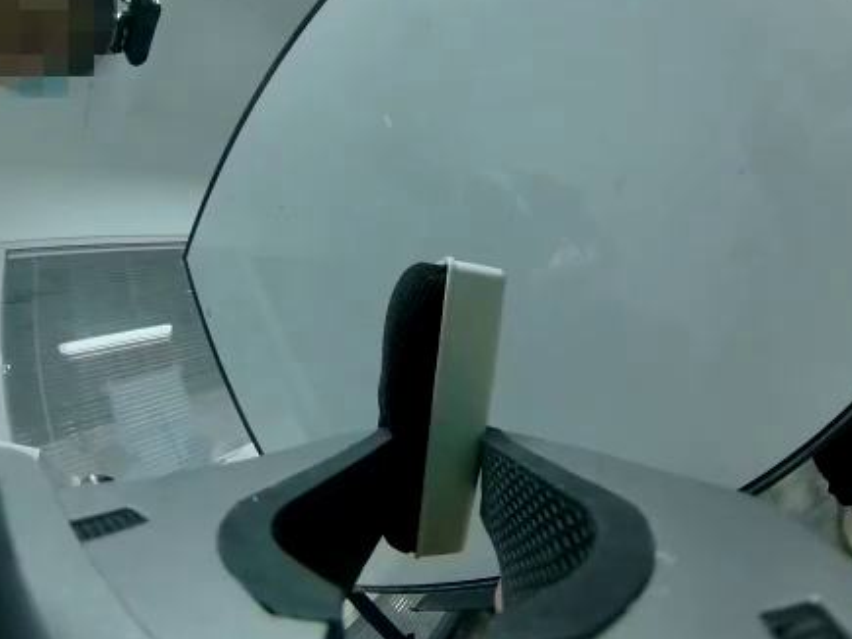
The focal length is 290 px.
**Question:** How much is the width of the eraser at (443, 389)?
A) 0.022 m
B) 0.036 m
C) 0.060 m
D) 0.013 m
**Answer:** B)

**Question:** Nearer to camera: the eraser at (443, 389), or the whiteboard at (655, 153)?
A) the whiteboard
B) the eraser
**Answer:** B)

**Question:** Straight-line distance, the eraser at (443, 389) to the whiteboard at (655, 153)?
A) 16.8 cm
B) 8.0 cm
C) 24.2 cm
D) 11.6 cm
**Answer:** C)

